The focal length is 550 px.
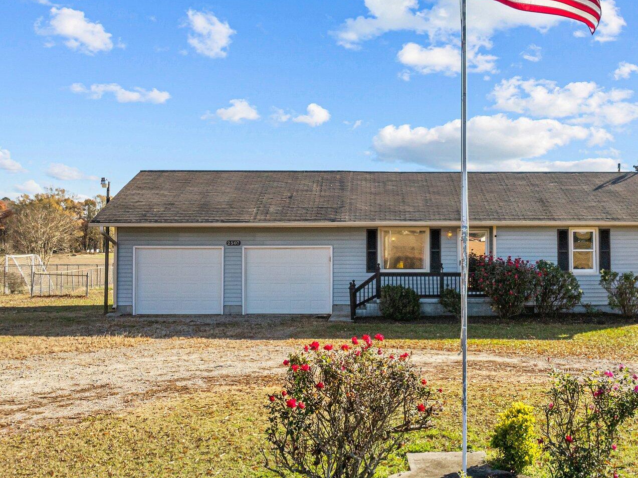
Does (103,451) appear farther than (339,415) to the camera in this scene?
Yes

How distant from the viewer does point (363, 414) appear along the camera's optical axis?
449cm

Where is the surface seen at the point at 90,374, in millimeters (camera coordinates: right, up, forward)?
(-3790, -2266, 10150)

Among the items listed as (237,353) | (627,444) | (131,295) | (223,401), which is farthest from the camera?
(131,295)

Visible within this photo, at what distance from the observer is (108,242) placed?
706 inches

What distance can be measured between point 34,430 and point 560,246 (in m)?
14.0

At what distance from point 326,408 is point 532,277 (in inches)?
477

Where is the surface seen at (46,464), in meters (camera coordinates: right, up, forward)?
(-2.64, -2.21, 6.03)

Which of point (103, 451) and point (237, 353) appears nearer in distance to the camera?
point (103, 451)

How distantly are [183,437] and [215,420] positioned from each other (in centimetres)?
66

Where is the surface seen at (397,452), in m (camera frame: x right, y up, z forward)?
(0.78, -2.06, 5.45)

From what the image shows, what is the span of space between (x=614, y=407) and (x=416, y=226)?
12111 millimetres

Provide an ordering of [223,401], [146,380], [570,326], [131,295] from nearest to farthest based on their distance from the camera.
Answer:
[223,401], [146,380], [570,326], [131,295]

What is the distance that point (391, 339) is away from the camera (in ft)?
42.0

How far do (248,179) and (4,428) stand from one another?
12987mm

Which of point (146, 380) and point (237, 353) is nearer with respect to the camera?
point (146, 380)

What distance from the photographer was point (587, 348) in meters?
11.2

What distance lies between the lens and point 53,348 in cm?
1264

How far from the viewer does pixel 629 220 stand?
50.7 feet

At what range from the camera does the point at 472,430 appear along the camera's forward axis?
20.4ft

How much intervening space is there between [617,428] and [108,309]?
16.8 metres

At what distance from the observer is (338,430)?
4.58 metres

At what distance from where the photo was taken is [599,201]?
54.8 ft
